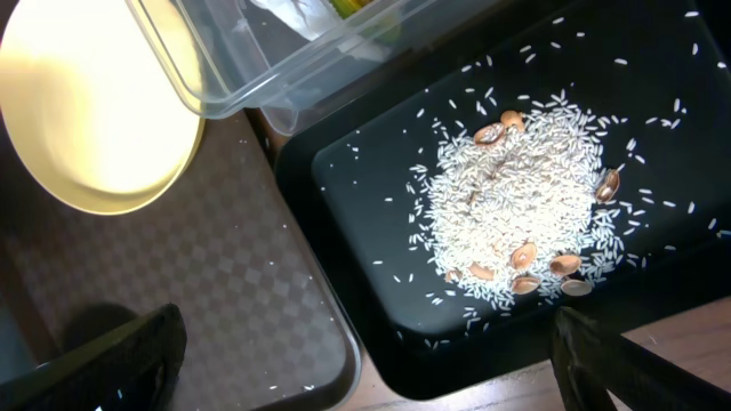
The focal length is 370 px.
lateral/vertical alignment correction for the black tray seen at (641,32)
Right 16.0 cm and up 7.3 cm.

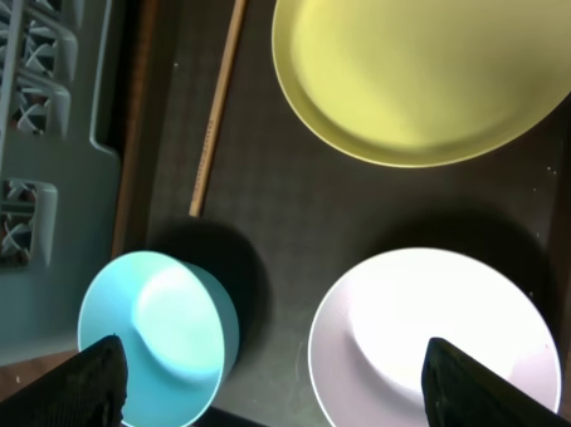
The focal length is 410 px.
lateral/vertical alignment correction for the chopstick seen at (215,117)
Left 4.2 cm and up 1.7 cm.

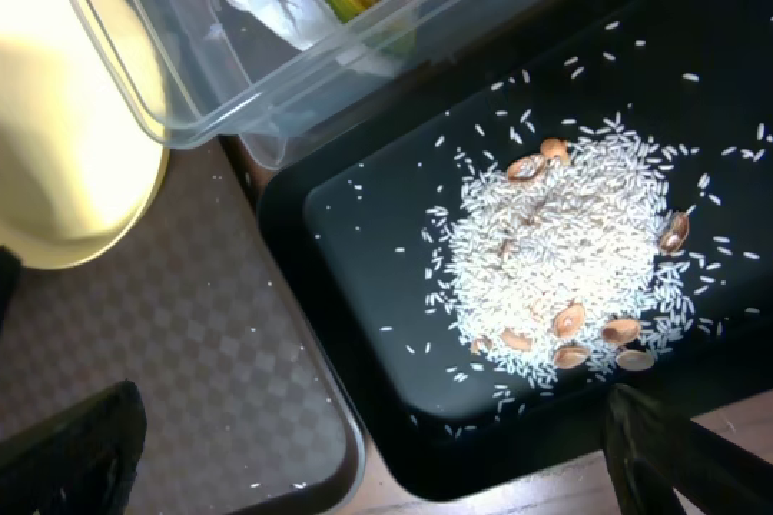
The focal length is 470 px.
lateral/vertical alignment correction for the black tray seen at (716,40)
Right 16.0 cm and up 7.3 cm.

